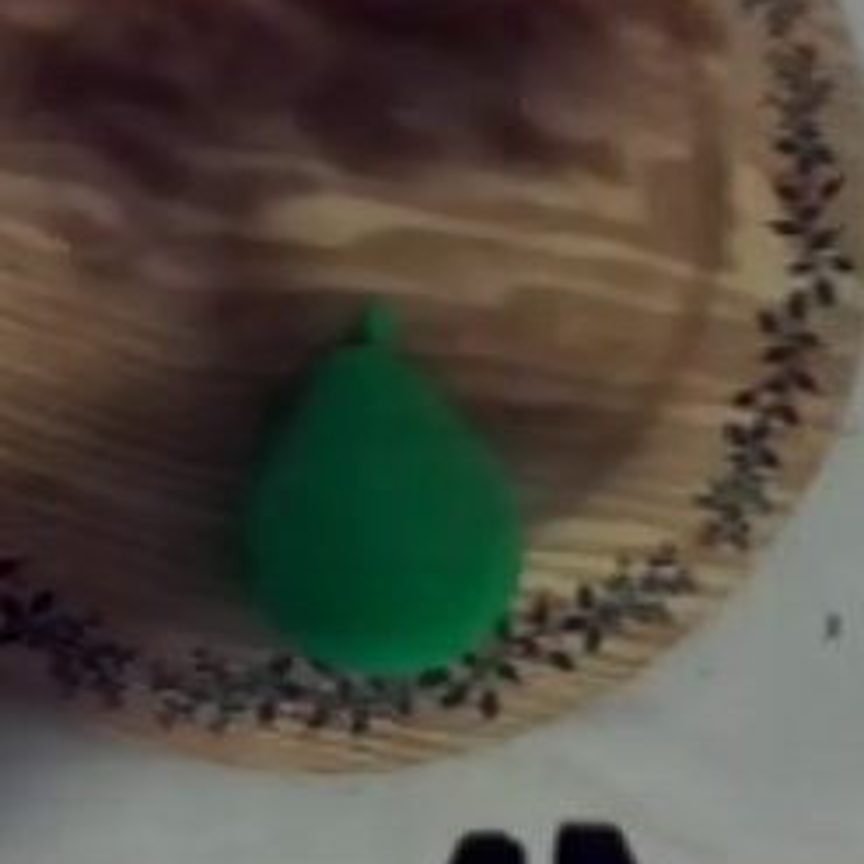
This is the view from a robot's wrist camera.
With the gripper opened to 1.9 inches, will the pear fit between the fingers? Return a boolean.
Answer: false
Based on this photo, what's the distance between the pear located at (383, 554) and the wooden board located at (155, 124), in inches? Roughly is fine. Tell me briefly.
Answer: roughly 5 inches
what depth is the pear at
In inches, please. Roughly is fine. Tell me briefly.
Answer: Estimated at 11 inches.
